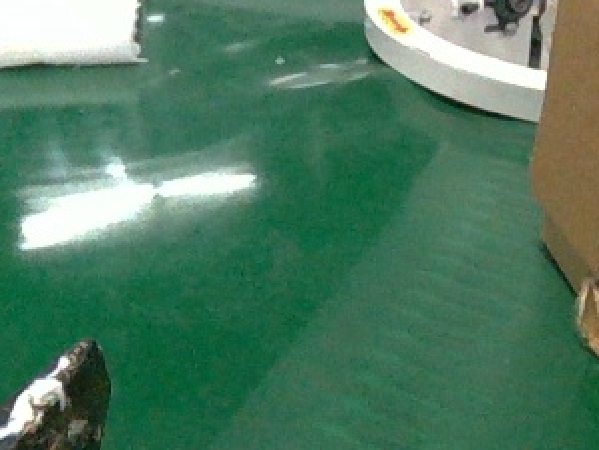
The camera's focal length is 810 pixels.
[request] distance camera the spot at (62, 40)
[inches] A rough figure will do. Return JSON.
[reply] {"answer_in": 33}
[request] Distance from camera: which is greater, the spot at (516, 313) or the spot at (506, 136)? Return JSON.
[reply] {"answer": "spot at (506, 136)"}
[request] Estimate the depth separation of the spot at (16, 106) relative to the spot at (592, 200). [inches] A rough figure will do. Return JSON.
[reply] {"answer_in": 13}
[request] Q: distance between the spot at (0, 182) and the spot at (514, 333)? [inches] A rough figure will do. Return JSON.
[reply] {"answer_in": 16}
[request] does the camera sit more than 50 inches from the spot at (0, 182)
Return JSON.
[reply] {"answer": false}
[request] What depth does the camera see the spot at (514, 333) at? [inches] A rough figure will do. Return JSON.
[reply] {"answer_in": 18}
